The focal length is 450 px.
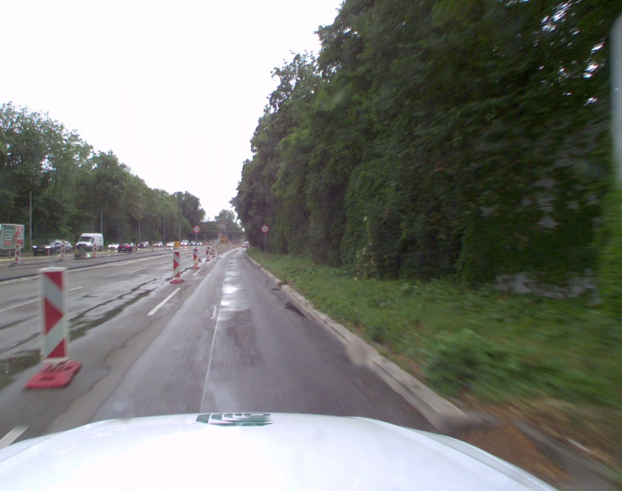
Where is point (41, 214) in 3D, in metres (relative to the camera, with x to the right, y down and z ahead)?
(-34.83, -3.94, 53.21)

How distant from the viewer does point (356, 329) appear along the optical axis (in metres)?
7.38

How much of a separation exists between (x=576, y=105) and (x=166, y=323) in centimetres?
908

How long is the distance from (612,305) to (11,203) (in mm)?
47966

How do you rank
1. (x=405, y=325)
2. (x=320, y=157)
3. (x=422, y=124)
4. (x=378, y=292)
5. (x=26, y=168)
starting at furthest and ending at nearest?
(x=26, y=168)
(x=320, y=157)
(x=422, y=124)
(x=378, y=292)
(x=405, y=325)

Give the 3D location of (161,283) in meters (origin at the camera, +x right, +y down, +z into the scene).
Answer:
(-5.80, 1.43, 16.69)

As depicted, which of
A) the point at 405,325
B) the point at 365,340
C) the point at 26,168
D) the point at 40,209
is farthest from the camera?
the point at 40,209

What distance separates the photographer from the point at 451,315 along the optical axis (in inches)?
332

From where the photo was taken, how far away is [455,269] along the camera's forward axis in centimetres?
1566

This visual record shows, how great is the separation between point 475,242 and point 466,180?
167 cm

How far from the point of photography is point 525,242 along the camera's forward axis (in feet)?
34.3

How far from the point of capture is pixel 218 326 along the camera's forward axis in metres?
8.16

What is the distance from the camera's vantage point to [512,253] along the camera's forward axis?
12.8m

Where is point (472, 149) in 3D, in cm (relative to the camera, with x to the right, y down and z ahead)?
(415, -255, 1319)

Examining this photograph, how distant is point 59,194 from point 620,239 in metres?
63.7

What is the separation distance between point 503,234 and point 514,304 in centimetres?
490

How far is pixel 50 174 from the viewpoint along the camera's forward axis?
5100cm

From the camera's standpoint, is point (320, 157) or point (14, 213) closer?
point (320, 157)

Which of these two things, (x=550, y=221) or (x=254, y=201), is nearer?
(x=550, y=221)

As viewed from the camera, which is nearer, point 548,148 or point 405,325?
point 405,325

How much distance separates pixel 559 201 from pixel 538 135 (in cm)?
172

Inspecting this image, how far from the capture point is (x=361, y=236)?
19.0m

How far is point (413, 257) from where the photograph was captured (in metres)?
15.9
